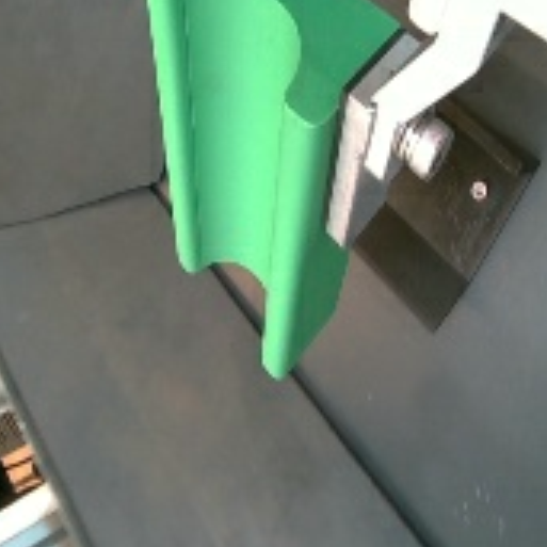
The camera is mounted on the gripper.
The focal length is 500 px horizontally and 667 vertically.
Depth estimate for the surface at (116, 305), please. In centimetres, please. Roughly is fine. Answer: Depth: 50 centimetres.
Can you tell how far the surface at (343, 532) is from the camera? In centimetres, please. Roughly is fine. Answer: Somewhere near 41 centimetres.
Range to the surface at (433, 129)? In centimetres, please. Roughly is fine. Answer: That's 10 centimetres.
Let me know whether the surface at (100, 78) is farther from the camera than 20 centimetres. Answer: Yes
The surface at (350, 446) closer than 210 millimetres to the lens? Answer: No
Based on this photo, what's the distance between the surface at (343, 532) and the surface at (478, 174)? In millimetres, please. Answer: Looks like 232 millimetres.
